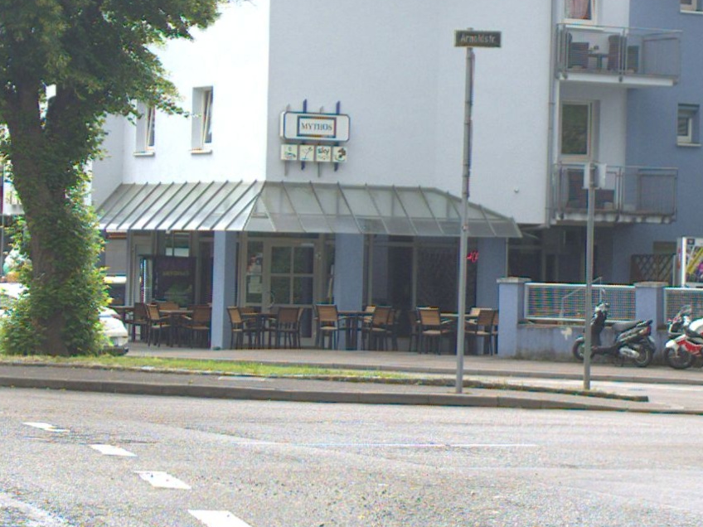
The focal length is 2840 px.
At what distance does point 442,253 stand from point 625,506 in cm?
4184

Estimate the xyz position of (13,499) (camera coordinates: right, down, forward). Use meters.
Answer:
(-2.08, 1.44, 17.43)

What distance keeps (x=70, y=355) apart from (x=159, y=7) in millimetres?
4929

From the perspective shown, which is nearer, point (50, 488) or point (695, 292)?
point (50, 488)

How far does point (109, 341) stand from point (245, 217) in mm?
17731

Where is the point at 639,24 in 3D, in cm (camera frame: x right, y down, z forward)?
(611, -505, 6073)

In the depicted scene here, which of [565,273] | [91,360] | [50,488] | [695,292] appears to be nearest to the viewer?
[50,488]

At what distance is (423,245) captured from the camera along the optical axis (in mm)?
60361

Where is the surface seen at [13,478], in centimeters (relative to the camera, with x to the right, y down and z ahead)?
(-224, 142, 1873)

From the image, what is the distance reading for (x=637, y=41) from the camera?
60690 millimetres

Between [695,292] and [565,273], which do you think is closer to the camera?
[695,292]

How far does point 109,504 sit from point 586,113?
43727 mm

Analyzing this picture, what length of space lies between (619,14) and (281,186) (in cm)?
899

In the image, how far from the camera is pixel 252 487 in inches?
739

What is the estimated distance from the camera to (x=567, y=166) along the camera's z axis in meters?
58.6

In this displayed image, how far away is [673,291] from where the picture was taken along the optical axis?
50.6 metres

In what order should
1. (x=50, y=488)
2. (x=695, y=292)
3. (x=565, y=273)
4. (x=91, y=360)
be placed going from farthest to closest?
(x=565, y=273) > (x=695, y=292) > (x=91, y=360) > (x=50, y=488)

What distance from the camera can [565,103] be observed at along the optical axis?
58.6m

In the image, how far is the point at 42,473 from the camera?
1936cm

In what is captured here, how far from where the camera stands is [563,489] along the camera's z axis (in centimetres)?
1980

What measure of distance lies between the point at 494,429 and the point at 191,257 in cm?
3568

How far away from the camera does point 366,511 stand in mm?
17381
